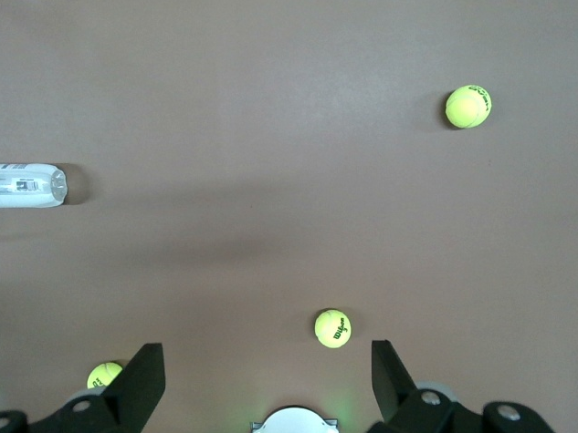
The range from the camera to the spot at pixel [234, 146] is 61.9 centimetres.
The camera depth at the spot at pixel [215, 299] is 69.1 centimetres.
In this image, the depth of the spot at pixel [406, 224] is roughly 65.0 centimetres.
